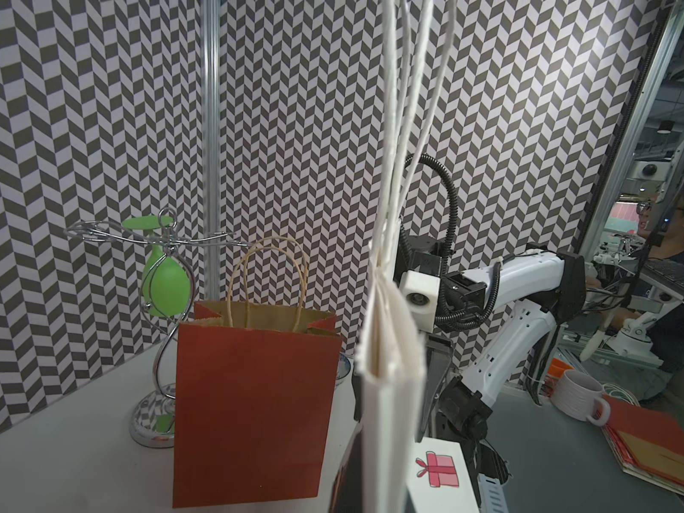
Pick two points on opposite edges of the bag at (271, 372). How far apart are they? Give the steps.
Real size ~ 20.1 cm
Endpoints: (177, 370), (335, 375)
Size in the image = sqrt((335 - 177)**2 + (375 - 370)**2) = 158 px
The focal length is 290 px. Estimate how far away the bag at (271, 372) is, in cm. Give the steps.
Depth = focal length * real size / size in the image = 290 * 20.1 / 158 = 36.9 cm
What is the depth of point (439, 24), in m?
0.634
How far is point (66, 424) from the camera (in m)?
0.489
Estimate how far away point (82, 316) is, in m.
0.547
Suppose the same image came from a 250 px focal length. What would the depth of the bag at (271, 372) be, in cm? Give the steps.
Depth = focal length * real size / size in the image = 250 * 20.1 / 158 = 31.8 cm
